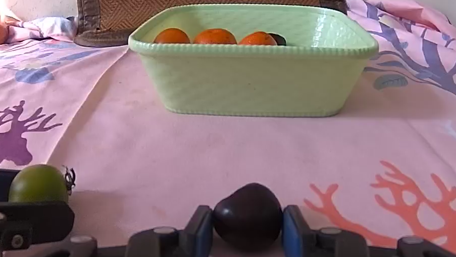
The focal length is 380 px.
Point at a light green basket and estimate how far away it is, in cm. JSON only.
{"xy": [254, 49], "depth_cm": 22.3}
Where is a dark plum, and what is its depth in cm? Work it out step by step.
Location: (248, 216)
Endpoints: (221, 239), (278, 201)
Apparent span = √((278 - 221)² + (239 - 201)²) = 69 px
Physical span ≈ 2.6 cm
Distance from the camera = focal length × physical span / apparent span = 380 × 2.6 / 69 = 14.3 cm
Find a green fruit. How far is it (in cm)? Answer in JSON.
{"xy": [38, 183], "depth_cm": 15.3}
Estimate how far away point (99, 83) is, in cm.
30.6
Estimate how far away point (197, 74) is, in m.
0.239
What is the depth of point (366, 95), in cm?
29.7
